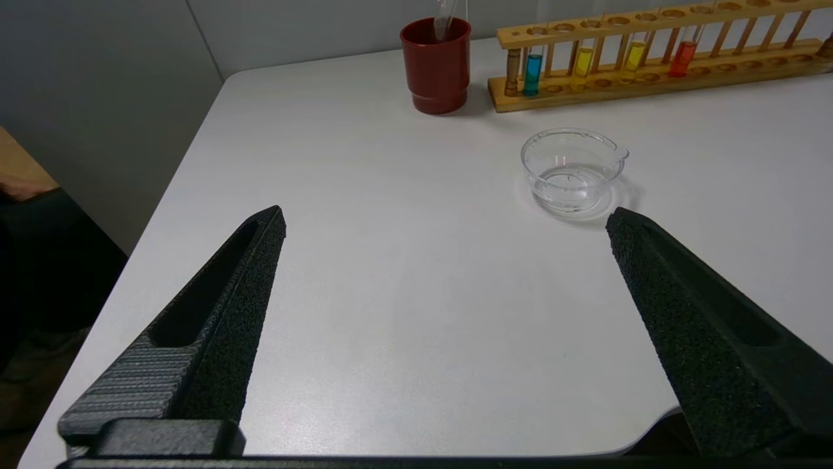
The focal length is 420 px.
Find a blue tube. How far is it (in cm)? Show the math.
Position in the image: (533, 60)
Edge pixels: (529, 95), (534, 54)
Size in the image = √((534 - 529)² + (95 - 54)²) = 41 px
Real size ≈ 4.6 cm
Distance from the camera = focal length · real size / size in the image = 420 · 4.6 / 41 = 47.1 cm
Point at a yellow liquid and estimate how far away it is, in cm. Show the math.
Position in the image: (638, 46)
Edge pixels: (625, 83), (639, 41)
Size in the image = √((639 - 625)² + (83 - 41)²) = 44 px
Real size ≈ 5.1 cm
Distance from the camera = focal length · real size / size in the image = 420 · 5.1 / 44 = 48.7 cm
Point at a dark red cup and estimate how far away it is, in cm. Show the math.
Position in the image: (435, 60)
Edge pixels: (405, 65), (468, 65)
Size in the image = 468 - 405 = 63 px
Real size ≈ 7.3 cm
Distance from the camera = focal length · real size / size in the image = 420 · 7.3 / 63 = 48.7 cm
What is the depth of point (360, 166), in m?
0.459
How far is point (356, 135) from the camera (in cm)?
49.9
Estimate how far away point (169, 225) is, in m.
0.431
